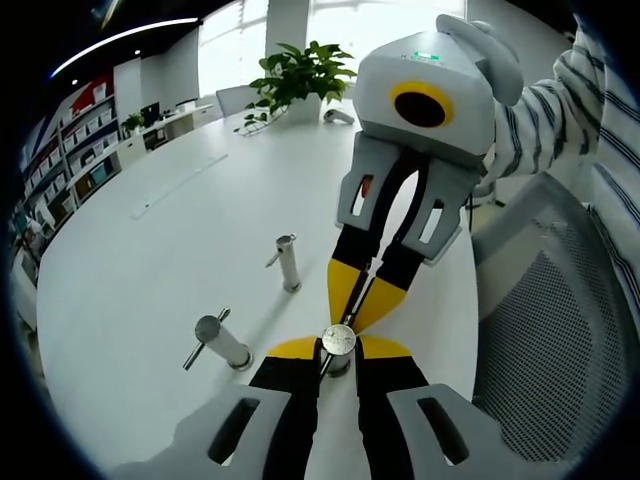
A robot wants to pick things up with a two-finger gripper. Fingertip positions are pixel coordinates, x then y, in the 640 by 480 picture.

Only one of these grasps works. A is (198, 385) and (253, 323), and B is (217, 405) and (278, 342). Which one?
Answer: A

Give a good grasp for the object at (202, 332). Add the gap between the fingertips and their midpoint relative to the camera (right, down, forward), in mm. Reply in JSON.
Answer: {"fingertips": [[190, 334], [262, 366]], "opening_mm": 67, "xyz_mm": [-82, 77, 125]}

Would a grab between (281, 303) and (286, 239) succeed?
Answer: Yes

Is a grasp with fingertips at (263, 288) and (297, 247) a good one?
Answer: Yes

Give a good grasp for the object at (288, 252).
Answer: [[269, 299], [301, 243]]

